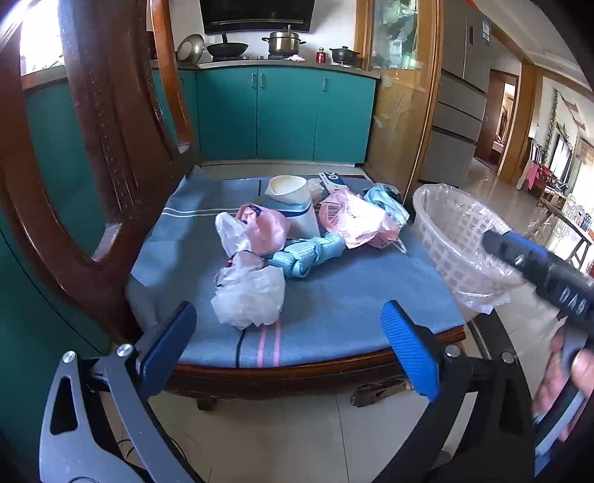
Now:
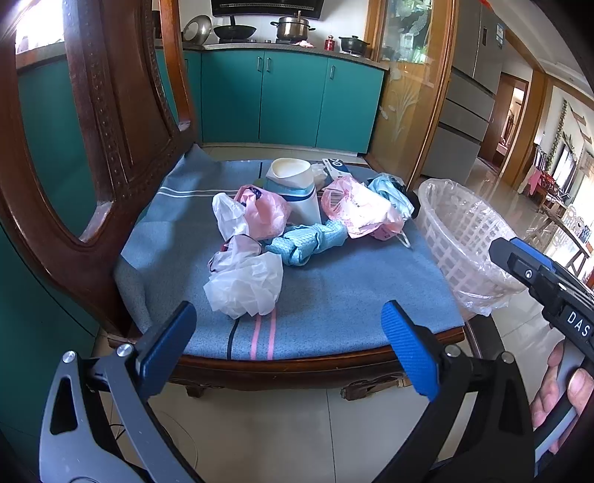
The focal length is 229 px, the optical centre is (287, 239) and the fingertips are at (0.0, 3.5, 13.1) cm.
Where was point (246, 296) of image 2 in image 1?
[251, 308]
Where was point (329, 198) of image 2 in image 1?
[326, 211]
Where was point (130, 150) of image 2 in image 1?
[135, 173]
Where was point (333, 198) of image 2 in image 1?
[331, 211]
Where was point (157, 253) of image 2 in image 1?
[165, 271]
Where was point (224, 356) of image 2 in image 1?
[232, 364]
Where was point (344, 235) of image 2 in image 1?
[342, 246]
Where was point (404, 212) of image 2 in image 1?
[399, 219]
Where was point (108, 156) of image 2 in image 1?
[115, 181]
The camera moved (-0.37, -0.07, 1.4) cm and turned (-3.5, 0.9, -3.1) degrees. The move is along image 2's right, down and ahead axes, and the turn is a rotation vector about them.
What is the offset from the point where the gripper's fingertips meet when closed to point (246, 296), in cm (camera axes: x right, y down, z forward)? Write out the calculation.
In image 1: (251, 308)
Lens distortion: small
With the camera's turn undone = (251, 308) rotated by (3.5, -0.9, 3.1) degrees = (245, 291)
Disparity in y = 291 - 296 = -5 px, too small to triangulate
Depth by eye ~ 18.4 cm
Right of the camera ~ -3.5 cm
Down from the camera ~ 4.8 cm
From the fingertips = (right, down, depth) - fingertips = (-3.5, 4.8, 18.4) - (0.0, 3.5, 13.1) = (-3.5, 1.3, 5.3) cm
Between the fingers? no
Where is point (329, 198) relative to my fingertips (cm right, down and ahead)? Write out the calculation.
In image 1: (326, 211)
Lens distortion: small
With the camera's turn undone = (326, 211) rotated by (3.5, -0.9, 3.1) degrees = (324, 199)
Disparity in x = 324 - 329 = -5 px, too small to triangulate
Depth by eye ~ 33.6 cm
Right of the camera ~ 6.3 cm
Down from the camera ~ -6.2 cm
From the fingertips = (right, down, depth) - fingertips = (6.3, -6.2, 33.6) - (0.0, 3.5, 13.1) = (6.3, -9.7, 20.5) cm
Between the fingers? no
